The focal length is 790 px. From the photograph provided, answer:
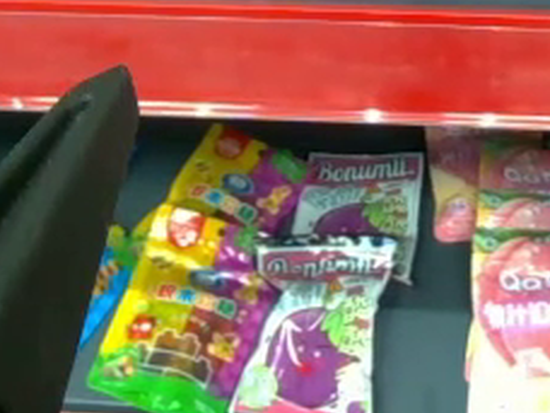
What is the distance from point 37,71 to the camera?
28.8cm

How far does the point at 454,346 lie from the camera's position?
24.32 inches

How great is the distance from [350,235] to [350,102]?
0.389 metres

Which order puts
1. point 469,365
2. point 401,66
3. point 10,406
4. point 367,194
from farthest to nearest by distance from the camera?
point 367,194 → point 469,365 → point 401,66 → point 10,406

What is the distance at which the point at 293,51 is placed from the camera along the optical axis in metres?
0.264

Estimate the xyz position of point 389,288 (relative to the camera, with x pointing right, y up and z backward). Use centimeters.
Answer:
(9.6, -6.7, -65.0)

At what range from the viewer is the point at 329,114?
272 millimetres

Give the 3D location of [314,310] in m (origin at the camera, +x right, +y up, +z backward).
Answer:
(0.033, -0.079, -0.621)

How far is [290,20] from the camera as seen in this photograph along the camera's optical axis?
0.260 metres

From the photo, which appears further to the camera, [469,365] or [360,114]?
[469,365]

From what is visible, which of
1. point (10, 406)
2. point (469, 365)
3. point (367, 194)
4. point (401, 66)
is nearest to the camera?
point (10, 406)

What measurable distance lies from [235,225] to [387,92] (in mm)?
430

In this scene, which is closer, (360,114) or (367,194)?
(360,114)

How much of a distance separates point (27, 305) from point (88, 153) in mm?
24

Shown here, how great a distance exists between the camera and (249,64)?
0.882ft

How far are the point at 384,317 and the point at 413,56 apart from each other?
40.6 cm

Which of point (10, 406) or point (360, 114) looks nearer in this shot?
point (10, 406)

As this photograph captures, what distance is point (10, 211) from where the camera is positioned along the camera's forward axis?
98mm

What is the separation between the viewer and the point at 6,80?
292 mm

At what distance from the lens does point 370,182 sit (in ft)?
2.315

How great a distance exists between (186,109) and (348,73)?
2.29 inches

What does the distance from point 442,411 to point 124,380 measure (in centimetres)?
23.5

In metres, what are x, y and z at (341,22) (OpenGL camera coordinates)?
(0.022, 0.060, -0.257)
